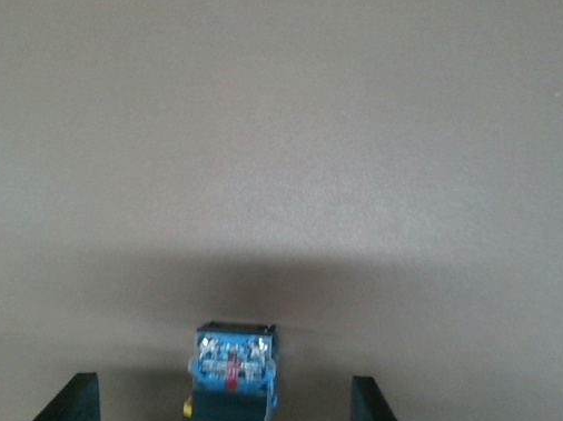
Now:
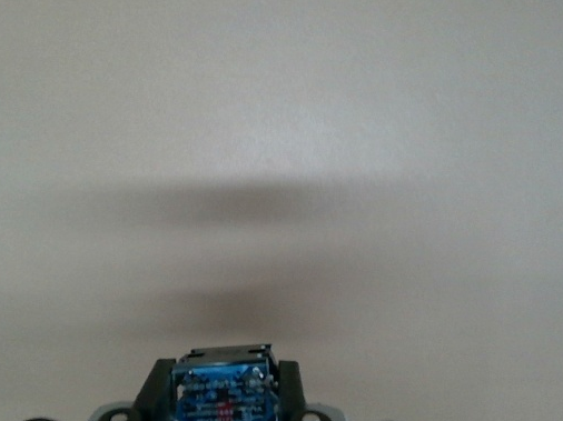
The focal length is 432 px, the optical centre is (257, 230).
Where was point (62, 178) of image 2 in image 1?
[10, 154]
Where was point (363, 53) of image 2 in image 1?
[449, 30]
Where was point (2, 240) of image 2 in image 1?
out of view
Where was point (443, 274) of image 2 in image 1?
[549, 378]
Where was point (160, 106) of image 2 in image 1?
[155, 73]
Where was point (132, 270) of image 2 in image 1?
[76, 296]
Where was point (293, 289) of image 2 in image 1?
[304, 363]
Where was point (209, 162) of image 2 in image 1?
[209, 157]
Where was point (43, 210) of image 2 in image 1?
out of view
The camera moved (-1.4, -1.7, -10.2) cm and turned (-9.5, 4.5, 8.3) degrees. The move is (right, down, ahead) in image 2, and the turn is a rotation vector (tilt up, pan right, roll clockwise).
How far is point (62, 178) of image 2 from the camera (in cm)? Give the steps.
Match in image 1: (10, 154)
Lens distortion: small
Without the rotation = (10, 154) rotated by (9.5, -4.5, -8.3) degrees = (-63, 115)
Disparity in x = -63 - 62 = -125 px
Pixels from centre = -63 - 257 = -320 px
Depth = (focal length * move right - pixels from centre * move ahead) / disparity = (432 * (-1.4) - (-320) * (-10.2)) / (-125) = (-604.8 - 3264) / (-125) = -3868.8 / (-125) = 31.0 cm
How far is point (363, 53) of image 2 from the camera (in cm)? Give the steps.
Match in image 1: (449, 30)
Lens distortion: small
Without the rotation = (449, 30) rotated by (9.5, -4.5, -8.3) degrees = (389, -83)
Disparity in y = -83 - 53 = -136 px
Pixels from centre = -83 - 230 = -313 px
Depth = (focal length * move down - pixels from centre * move ahead) / disparity = (432 * (-1.7) - (-313) * (-10.2)) / (-136) = (-734.4 - 3192.6) / (-136) = -3927 / (-136) = 28.9 cm
